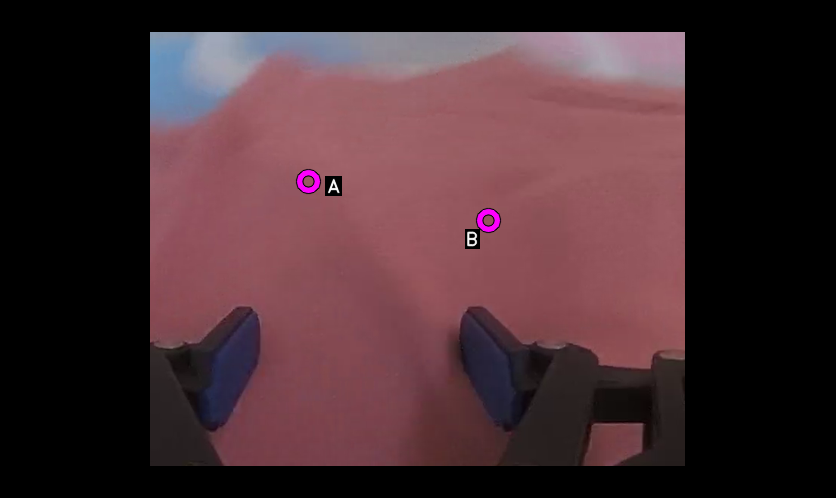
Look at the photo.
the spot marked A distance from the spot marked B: 6.6 cm
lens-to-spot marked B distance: 19.7 cm
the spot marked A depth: 20.2 cm
